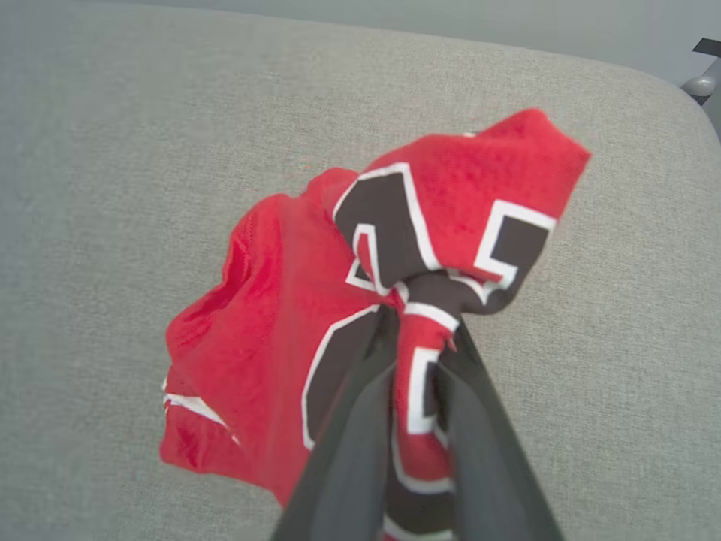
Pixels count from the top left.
Looking through the camera, pixel column 12, row 417 is about 9.4 inches away.
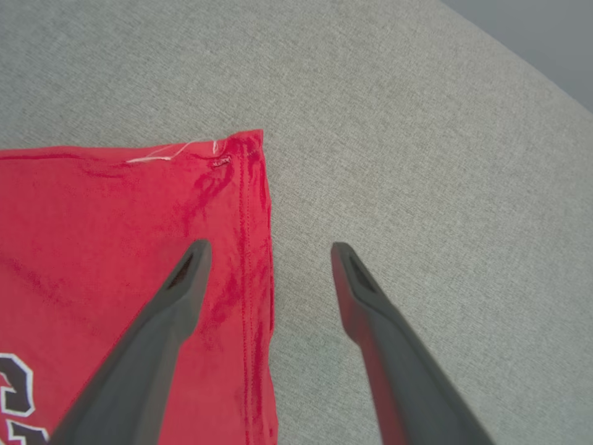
Looking through the camera, the garment located at column 49, row 217 is about 6.7 inches away.
